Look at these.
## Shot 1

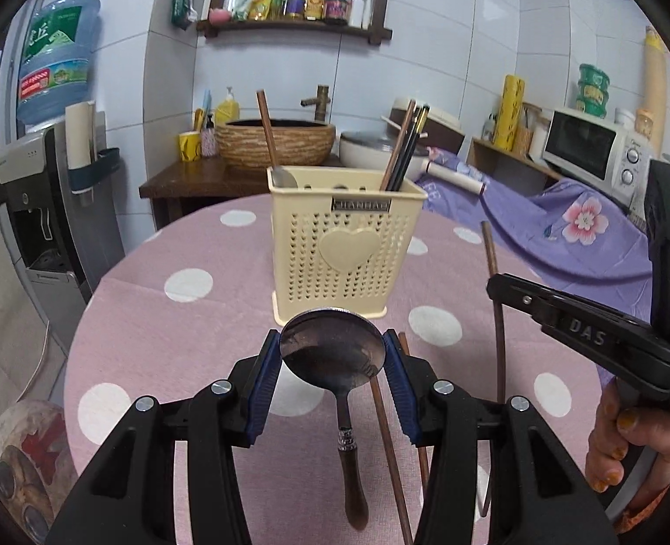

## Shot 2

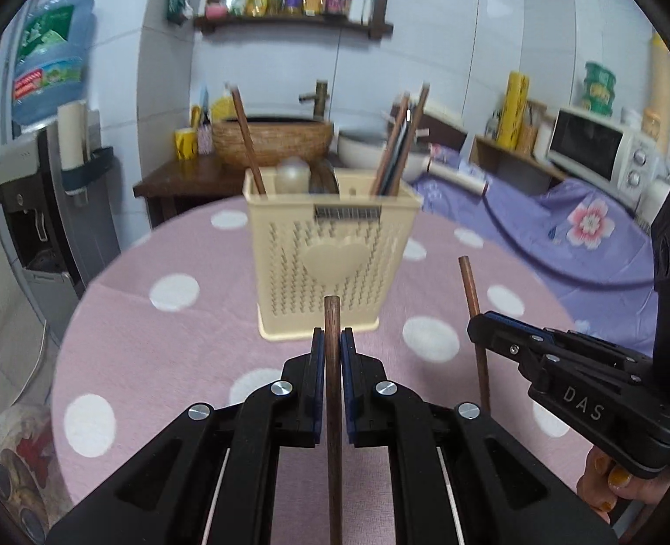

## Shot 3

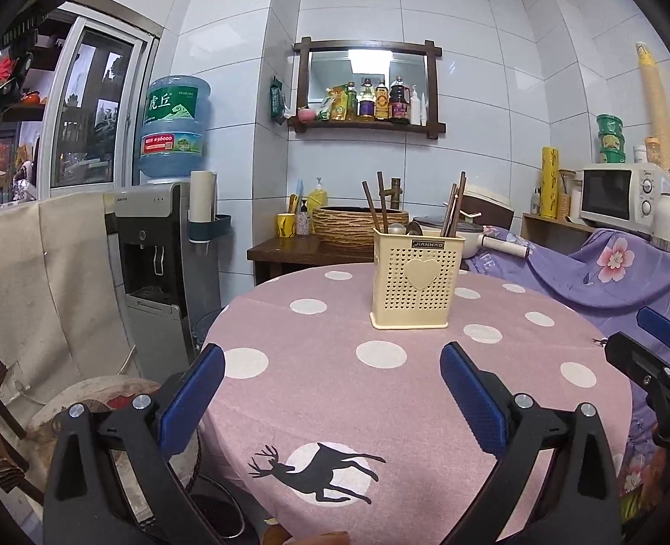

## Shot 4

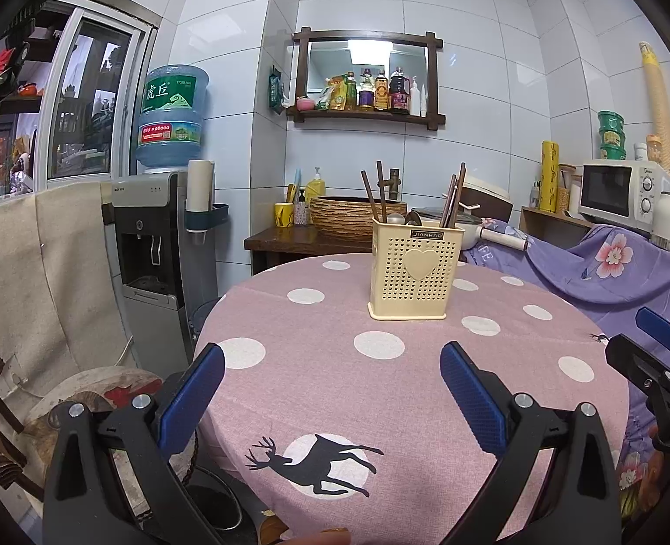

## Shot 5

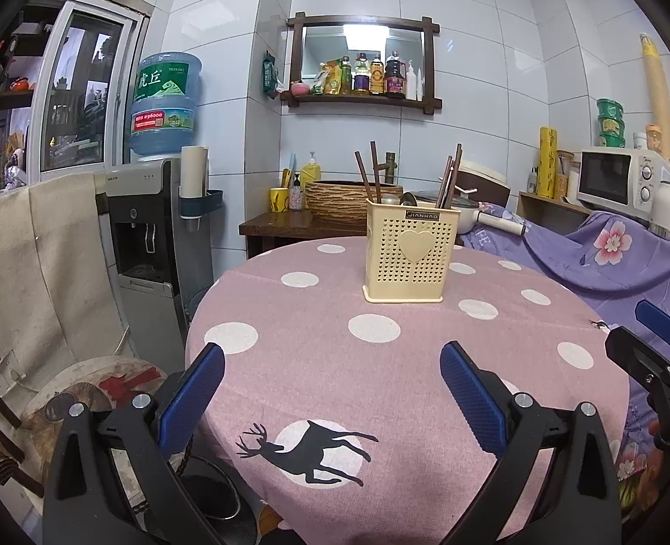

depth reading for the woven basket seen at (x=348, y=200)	87.2 cm
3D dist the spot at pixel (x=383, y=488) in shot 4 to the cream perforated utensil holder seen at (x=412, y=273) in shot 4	30.5 cm
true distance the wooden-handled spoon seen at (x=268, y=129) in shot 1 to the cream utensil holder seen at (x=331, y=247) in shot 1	13.0 cm
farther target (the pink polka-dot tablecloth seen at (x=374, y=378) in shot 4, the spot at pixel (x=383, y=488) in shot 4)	the pink polka-dot tablecloth seen at (x=374, y=378) in shot 4
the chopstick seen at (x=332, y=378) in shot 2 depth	11.0 cm
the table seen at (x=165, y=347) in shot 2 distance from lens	23.2 cm
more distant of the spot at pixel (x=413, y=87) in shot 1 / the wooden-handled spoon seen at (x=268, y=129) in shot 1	the spot at pixel (x=413, y=87) in shot 1
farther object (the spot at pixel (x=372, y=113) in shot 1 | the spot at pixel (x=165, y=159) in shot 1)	the spot at pixel (x=372, y=113) in shot 1
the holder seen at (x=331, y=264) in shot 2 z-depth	22.4 cm
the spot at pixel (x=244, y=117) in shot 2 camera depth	19.7 cm
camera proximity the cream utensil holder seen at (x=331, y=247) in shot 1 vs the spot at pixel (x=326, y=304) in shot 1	the cream utensil holder seen at (x=331, y=247) in shot 1
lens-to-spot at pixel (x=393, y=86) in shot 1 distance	91.1 cm
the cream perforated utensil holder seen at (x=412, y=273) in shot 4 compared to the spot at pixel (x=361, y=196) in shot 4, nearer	the cream perforated utensil holder seen at (x=412, y=273) in shot 4
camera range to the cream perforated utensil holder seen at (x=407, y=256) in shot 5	39.1 cm
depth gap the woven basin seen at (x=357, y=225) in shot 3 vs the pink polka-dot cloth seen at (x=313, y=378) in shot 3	59.1 cm
